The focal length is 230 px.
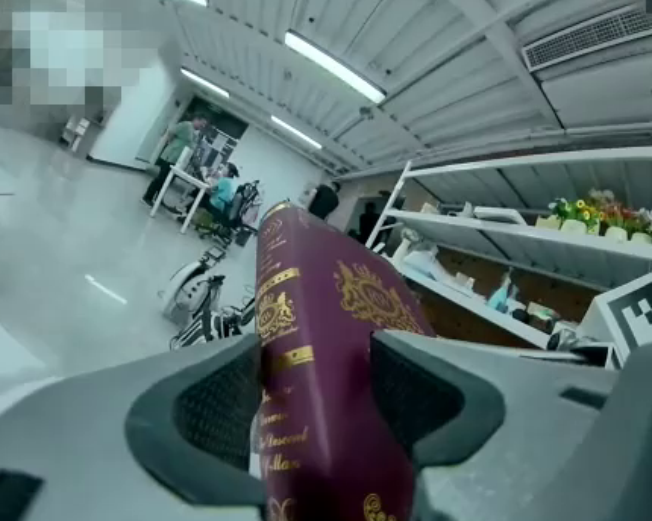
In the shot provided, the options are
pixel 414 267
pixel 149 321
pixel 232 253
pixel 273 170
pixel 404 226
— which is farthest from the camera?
pixel 273 170

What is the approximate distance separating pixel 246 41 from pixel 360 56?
173.0 cm

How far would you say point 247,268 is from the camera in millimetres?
3205

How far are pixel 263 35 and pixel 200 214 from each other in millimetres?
2809

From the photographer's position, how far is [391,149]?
12.375 feet

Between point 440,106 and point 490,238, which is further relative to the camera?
point 440,106

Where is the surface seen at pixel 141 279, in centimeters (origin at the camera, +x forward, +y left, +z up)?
(148.1, 139.9, -19.1)

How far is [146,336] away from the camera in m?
1.073

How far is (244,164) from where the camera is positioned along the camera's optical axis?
475.5 centimetres

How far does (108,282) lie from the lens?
1.212 meters

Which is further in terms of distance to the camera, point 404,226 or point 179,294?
point 404,226

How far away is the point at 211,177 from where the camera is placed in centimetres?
299.6

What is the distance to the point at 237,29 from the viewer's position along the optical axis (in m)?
1.998

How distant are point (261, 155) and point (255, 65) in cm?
211.8

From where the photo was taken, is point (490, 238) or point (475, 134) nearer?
point (490, 238)

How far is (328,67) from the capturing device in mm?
1816

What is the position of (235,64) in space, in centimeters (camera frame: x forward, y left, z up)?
(305.3, 163.9, 351.2)

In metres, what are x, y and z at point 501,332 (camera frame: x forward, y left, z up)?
(1.318, -1.145, -0.509)

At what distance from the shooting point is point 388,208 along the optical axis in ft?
6.920

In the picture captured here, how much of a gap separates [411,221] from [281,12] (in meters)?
2.644

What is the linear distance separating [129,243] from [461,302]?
268.9 centimetres

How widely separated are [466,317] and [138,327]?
2159 millimetres

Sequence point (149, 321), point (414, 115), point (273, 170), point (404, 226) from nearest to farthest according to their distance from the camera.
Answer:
point (149, 321), point (404, 226), point (414, 115), point (273, 170)
